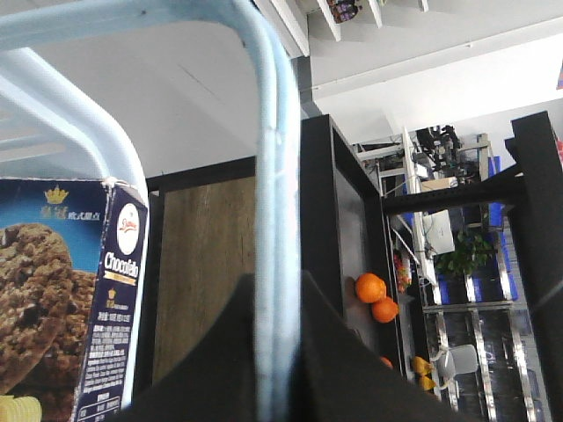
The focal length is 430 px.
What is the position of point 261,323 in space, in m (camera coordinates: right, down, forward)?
(-0.002, 0.026, 0.085)

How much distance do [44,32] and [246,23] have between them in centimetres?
6.8

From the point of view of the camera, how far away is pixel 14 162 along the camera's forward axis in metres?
0.21

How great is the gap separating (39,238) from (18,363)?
0.05 metres

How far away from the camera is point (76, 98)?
18.6 centimetres

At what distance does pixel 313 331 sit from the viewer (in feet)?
0.28

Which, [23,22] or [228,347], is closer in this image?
[228,347]

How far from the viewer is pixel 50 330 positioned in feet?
0.54

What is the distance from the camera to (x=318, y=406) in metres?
0.06

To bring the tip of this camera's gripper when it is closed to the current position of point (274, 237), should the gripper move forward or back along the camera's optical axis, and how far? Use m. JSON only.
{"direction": "back", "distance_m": 0.031}

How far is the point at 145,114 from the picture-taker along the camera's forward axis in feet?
6.41

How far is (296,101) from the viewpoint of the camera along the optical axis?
101 mm

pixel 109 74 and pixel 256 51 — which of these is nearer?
pixel 256 51

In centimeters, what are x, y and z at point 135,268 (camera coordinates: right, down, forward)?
(-6.3, 3.6, 20.4)

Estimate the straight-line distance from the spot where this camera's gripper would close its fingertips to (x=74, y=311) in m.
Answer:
0.09

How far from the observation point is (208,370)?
2.84 inches

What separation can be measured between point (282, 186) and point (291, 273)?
0.72 inches

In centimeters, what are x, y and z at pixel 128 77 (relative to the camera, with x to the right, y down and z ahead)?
(-60.9, -48.8, 189.0)

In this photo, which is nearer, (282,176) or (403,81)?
(282,176)

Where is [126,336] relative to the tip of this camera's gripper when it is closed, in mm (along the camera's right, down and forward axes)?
(-64, 34, 72)

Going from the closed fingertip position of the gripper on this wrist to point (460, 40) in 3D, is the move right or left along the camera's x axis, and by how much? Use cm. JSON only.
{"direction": "right", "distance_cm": 146.0}

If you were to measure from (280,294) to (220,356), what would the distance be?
17mm

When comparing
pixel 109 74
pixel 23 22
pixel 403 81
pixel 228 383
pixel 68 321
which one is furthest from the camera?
pixel 403 81

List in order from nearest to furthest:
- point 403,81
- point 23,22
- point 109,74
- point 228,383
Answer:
point 228,383, point 23,22, point 109,74, point 403,81

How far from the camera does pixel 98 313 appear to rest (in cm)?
17.2

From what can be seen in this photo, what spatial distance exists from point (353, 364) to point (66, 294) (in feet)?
0.44
